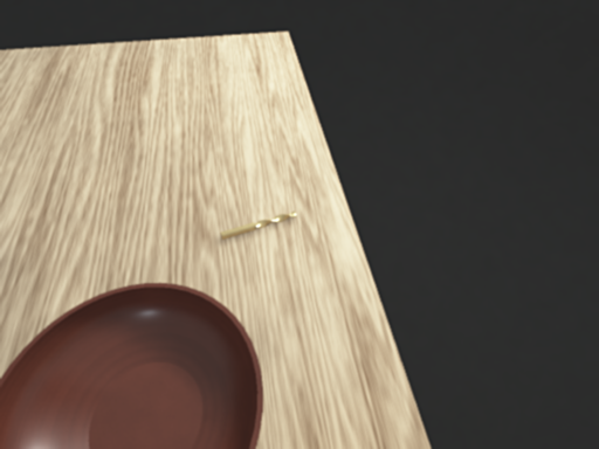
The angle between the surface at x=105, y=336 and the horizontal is 38°.
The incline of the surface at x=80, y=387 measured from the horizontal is 29°.
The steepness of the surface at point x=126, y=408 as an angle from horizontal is 0°.
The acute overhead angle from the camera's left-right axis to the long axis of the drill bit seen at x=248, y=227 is 22°.
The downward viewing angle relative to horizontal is 53°.
